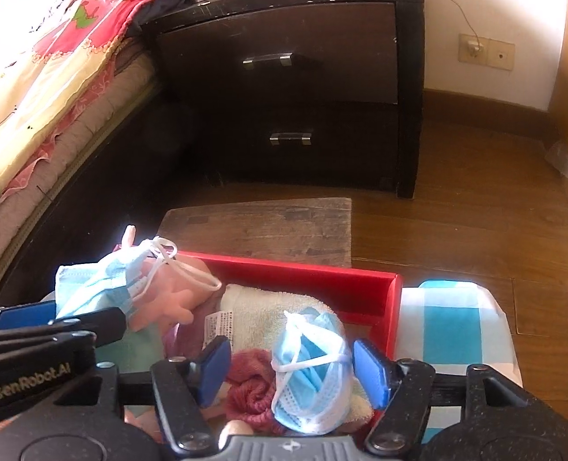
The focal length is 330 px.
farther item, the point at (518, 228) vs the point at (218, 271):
the point at (518, 228)
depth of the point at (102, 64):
471 mm
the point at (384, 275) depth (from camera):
233 mm
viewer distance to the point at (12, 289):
362 mm
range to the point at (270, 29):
498 mm
